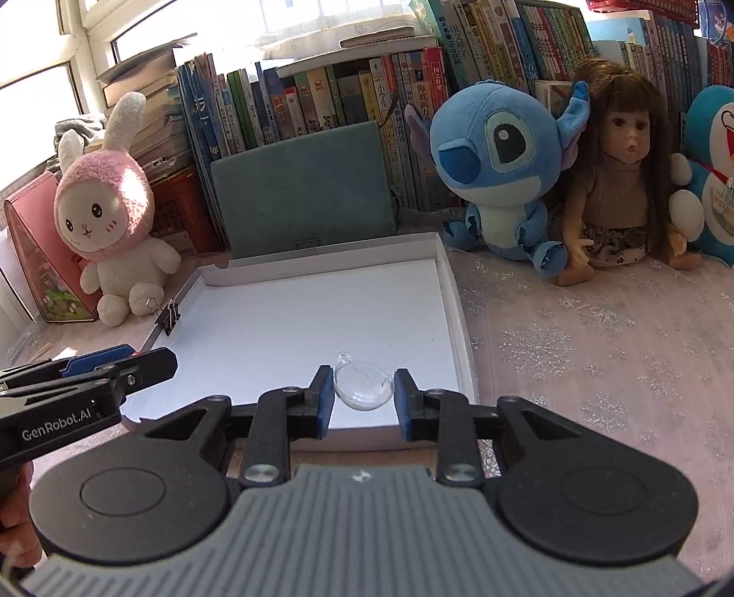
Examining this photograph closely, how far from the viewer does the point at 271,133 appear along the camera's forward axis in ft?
1.404

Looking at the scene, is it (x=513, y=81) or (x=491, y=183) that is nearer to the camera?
(x=491, y=183)

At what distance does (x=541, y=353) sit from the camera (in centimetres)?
25.0

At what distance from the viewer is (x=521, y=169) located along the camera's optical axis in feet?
0.868

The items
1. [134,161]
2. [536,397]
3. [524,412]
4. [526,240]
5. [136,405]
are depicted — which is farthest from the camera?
[134,161]

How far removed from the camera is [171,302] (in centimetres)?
34.6

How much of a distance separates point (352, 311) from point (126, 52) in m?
0.833

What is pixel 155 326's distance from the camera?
0.320 meters

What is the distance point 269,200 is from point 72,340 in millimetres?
389

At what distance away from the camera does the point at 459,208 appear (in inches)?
16.43

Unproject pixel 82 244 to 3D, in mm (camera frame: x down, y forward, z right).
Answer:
(-65, 342, -376)

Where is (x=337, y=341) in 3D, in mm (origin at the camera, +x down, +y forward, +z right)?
(44, 307, -22)

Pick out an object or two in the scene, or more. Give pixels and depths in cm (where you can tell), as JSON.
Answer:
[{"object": "doll", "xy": [615, 183], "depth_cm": 28.3}, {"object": "Stitch plush", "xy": [500, 170], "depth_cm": 27.3}, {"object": "clear glass half-sphere", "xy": [365, 389]}]

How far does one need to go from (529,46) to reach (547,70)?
0.138ft

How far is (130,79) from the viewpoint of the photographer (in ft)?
1.195

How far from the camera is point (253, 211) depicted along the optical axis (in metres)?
0.405

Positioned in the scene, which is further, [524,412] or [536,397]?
[536,397]

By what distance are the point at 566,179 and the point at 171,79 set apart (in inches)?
21.32
